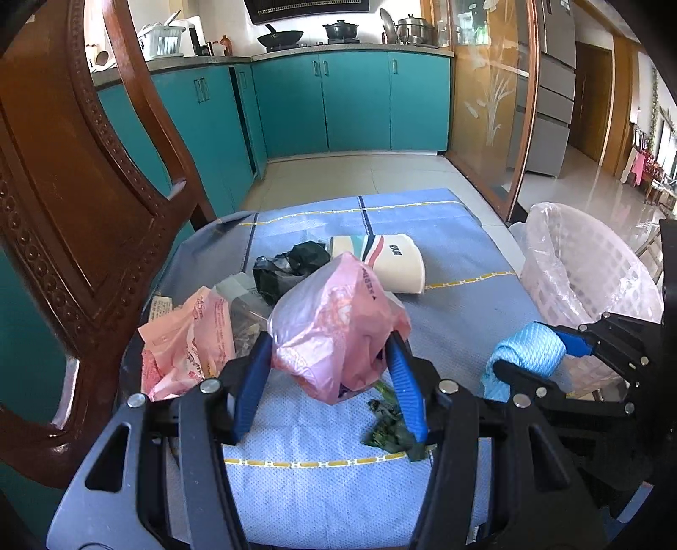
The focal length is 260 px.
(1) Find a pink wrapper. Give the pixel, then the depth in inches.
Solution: (x=182, y=339), 6.7 inches
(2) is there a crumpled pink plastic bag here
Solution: yes
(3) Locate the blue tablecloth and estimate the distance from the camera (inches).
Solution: (x=296, y=491), 5.3 inches
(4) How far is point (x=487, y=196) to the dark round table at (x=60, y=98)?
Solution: can't see any dark round table
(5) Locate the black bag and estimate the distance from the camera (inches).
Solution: (x=292, y=267), 9.4 inches
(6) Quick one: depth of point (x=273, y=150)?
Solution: around 63.0 inches
